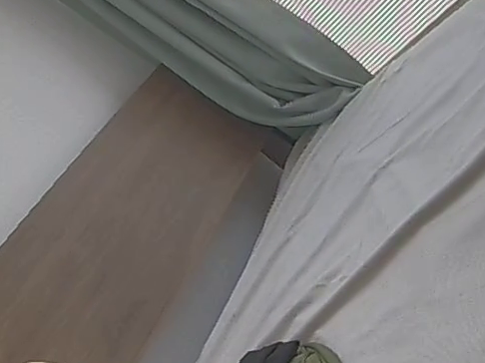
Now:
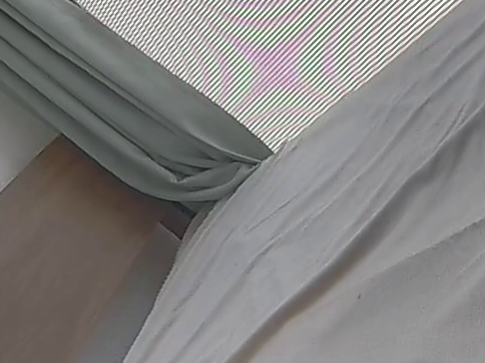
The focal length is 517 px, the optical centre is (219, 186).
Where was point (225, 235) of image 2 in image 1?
[335, 156]
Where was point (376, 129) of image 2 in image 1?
out of view
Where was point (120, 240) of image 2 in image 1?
[225, 167]
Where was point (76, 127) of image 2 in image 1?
[177, 56]
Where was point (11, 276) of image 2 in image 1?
[123, 204]
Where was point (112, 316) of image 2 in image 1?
[221, 240]
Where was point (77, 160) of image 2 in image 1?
[179, 89]
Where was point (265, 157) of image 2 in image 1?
[366, 80]
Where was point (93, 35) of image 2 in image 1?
out of view
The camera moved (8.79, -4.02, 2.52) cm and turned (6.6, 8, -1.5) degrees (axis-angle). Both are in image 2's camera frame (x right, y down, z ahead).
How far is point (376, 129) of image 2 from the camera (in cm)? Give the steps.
Same point in image 1: out of view, so can't triangulate
Depth by eye ≈ 87.9 cm
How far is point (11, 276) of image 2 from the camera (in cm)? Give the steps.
Same point in image 1: (123, 204)
Lens distortion: too large to triangulate
Depth by eye ≈ 118.0 cm
